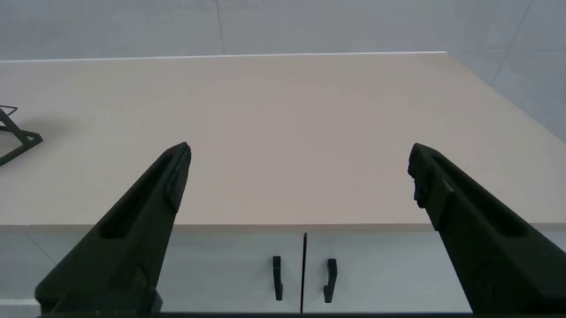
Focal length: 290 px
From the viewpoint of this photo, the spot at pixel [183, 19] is seventy-six centimetres away.
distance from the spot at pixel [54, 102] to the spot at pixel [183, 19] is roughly thirty-eight centimetres
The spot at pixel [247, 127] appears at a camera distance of forty-nine centimetres.
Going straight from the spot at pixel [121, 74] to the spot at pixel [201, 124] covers twenty-nine centimetres.
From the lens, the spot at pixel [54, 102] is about fifty-five centimetres away.
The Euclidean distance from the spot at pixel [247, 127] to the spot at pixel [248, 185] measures thirteen centimetres.
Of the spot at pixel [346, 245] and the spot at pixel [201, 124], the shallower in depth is the spot at pixel [346, 245].
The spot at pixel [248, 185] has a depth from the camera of thirty-nine centimetres.
